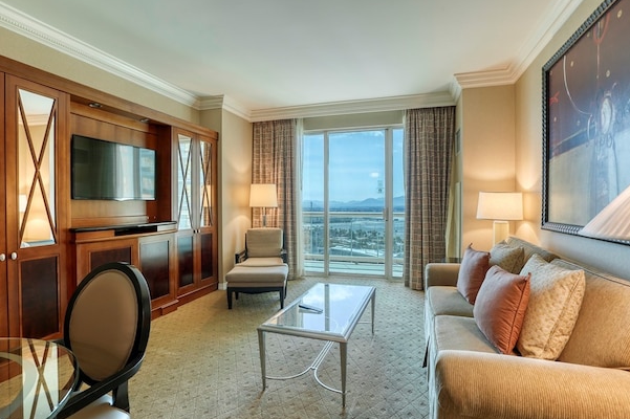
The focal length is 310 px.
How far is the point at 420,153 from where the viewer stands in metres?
4.36

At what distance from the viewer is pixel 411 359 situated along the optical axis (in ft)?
7.89

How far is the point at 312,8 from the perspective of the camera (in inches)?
93.4

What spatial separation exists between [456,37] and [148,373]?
3725 millimetres

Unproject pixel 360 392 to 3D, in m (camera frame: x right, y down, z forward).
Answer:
(0.29, 1.19, 2.00)

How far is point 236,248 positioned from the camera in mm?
4800

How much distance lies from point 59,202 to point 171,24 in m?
1.74

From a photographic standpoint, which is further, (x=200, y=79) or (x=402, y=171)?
(x=402, y=171)

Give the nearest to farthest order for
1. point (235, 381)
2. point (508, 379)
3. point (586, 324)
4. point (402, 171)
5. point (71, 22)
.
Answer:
point (508, 379)
point (586, 324)
point (235, 381)
point (71, 22)
point (402, 171)

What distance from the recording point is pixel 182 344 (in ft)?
8.94

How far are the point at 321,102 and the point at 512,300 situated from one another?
3822mm

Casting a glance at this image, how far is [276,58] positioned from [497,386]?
3.18 m

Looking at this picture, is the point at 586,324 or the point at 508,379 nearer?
the point at 508,379

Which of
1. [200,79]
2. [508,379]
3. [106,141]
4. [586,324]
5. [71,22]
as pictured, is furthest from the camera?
[200,79]

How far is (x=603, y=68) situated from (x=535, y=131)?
3.82 ft

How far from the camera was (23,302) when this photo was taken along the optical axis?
2310mm

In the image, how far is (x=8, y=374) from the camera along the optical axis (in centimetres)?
124

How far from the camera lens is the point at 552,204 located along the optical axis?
2371 mm

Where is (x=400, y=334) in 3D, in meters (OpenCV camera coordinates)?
(0.80, 1.17, 2.87)

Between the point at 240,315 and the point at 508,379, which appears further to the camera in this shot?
the point at 240,315

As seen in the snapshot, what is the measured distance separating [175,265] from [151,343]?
107 cm

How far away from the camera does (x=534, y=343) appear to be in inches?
54.0

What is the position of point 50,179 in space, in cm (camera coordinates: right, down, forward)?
(-216, -24, 255)
